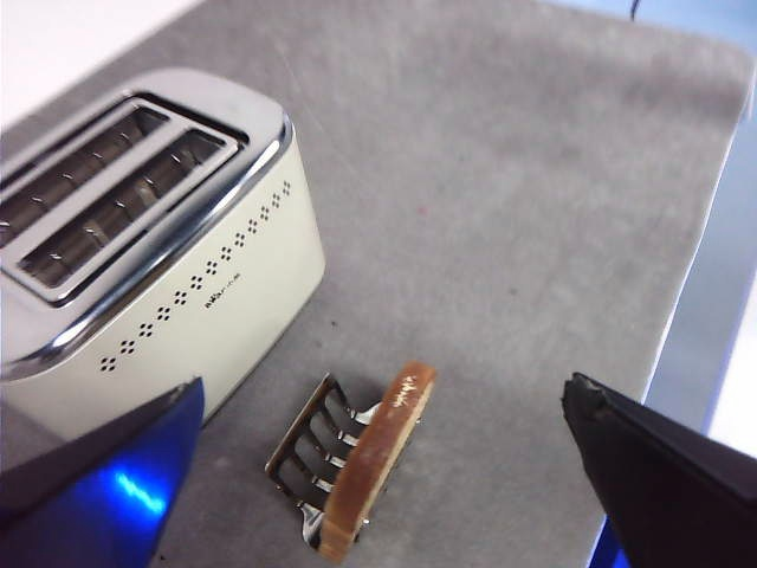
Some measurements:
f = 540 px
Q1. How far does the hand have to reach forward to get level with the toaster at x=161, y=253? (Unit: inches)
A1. 7.1 inches

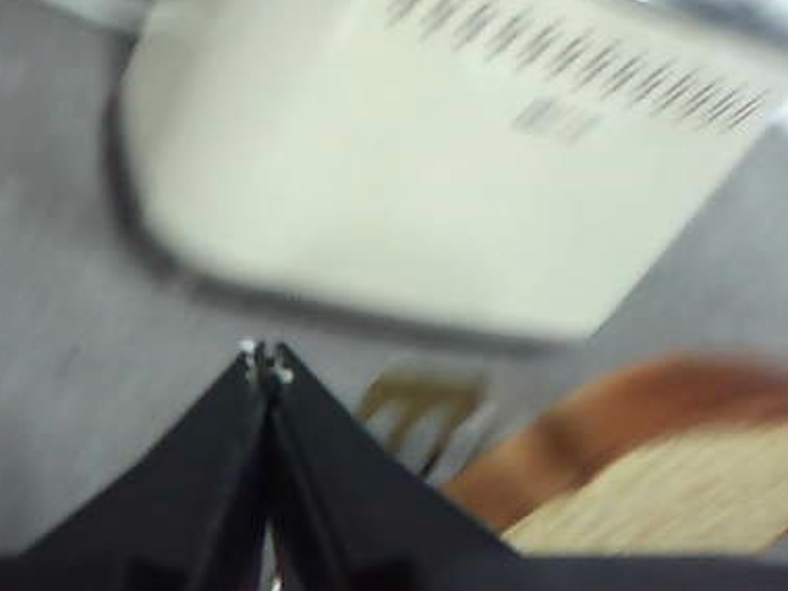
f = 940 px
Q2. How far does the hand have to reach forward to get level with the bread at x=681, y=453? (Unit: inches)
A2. 2.3 inches

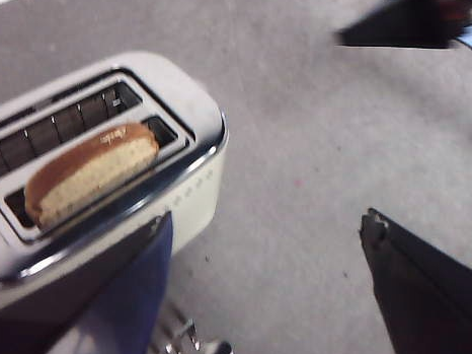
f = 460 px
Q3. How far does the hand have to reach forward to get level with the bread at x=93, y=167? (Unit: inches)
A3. 7.6 inches

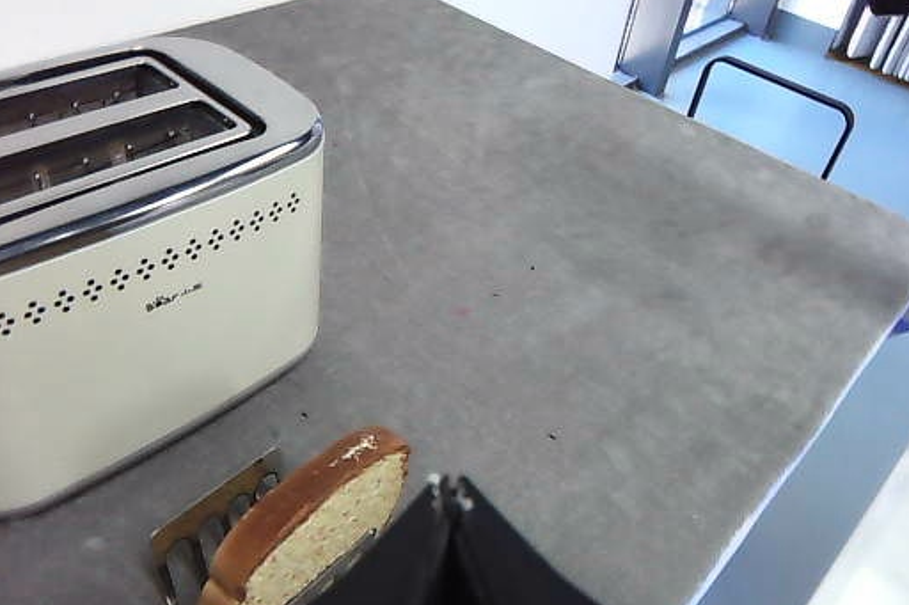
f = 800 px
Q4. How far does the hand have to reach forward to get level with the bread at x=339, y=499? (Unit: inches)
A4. 6.8 inches

